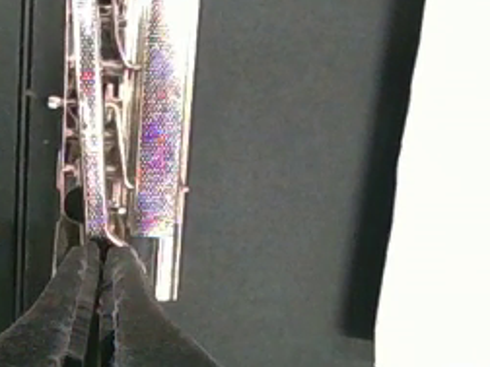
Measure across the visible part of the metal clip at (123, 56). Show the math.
Real span ≈ 2.6 cm
Opposite edges: (66, 53), (194, 61)
Apparent span = √((194 − 66)² + (61 − 53)²) = 128 px
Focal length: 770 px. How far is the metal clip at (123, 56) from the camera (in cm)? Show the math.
Distance from the camera = focal length × real span / apparent span = 770 × 2.6 / 128 = 15.6 cm
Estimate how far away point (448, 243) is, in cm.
17.7
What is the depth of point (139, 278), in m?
0.123
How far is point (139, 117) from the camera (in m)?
0.155
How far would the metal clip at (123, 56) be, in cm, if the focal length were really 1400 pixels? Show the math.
Distance from the camera = focal length × real span / apparent span = 1400 × 2.6 / 128 = 28.4 cm
